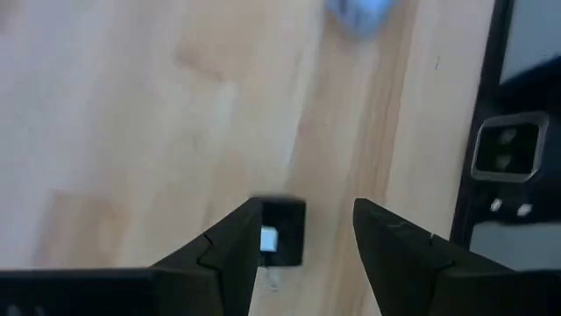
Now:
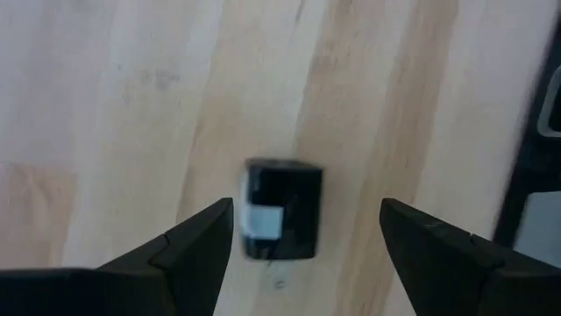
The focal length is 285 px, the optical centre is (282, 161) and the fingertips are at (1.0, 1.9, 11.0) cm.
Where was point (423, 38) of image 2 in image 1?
[378, 111]
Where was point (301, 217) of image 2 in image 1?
[289, 232]
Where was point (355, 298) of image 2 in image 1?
[336, 303]
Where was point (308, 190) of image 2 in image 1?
[293, 215]
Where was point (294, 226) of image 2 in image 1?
[284, 242]
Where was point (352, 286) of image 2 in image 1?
[333, 292]
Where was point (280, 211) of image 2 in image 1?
[275, 231]
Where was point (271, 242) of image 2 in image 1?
[267, 253]
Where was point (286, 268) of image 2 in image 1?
[279, 275]
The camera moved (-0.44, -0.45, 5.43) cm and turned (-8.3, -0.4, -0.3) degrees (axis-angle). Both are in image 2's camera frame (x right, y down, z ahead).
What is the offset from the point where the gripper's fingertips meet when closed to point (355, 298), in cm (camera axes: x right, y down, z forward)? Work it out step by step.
Same point in image 1: (336, 303)
Lens distortion: small
Corrected for the turn = (336, 303) rotated by (8.3, 0.4, 0.3) degrees = (334, 255)
Shift in y = 255 - 298 = -43 px
Pixels from centre = 255 - 161 = 94 px
Depth = (focal length * move down - pixels from centre * move ahead) / shift = (285 * (-0.45) - 94 * 5.43) / (-43) = (-128.25 - 510.42) / (-43) = -638.67 / (-43) = 14.9 cm
Right of the camera = (x - centre x) * depth / focal length = (355 - 282) * 14.9 / 285 = 3.8 cm
Down from the camera = (y - centre y) * depth / focal length = (298 - 161) * 14.9 / 285 = 7.2 cm
Offset = (right, down, depth) - fingertips = (3.8, 7.2, 14.9) - (1.0, 1.9, 11.0) = (2.8, 5.3, 3.9) cm
Between the fingers? no
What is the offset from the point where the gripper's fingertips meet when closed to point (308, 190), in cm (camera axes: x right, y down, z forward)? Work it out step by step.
Same point in image 1: (293, 215)
Lens distortion: small
Corrected for the turn = (293, 215) rotated by (8.3, 0.4, 0.3) degrees = (295, 173)
Shift in y = 173 - 190 = -17 px
Pixels from centre = 173 - 161 = 12 px
Depth = (focal length * move down - pixels from centre * move ahead) / shift = (285 * (-0.45) - 12 * 5.43) / (-17) = (-128.25 - 65.16) / (-17) = -193.41 / (-17) = 11.4 cm
Right of the camera = (x - centre x) * depth / focal length = (308 - 282) * 11.4 / 285 = 1.0 cm
Down from the camera = (y - centre y) * depth / focal length = (190 - 161) * 11.4 / 285 = 1.2 cm
Offset = (right, down, depth) - fingertips = (1.0, 1.2, 11.4) - (1.0, 1.9, 11.0) = (0.0, -0.7, 0.4) cm
Between the fingers? maybe
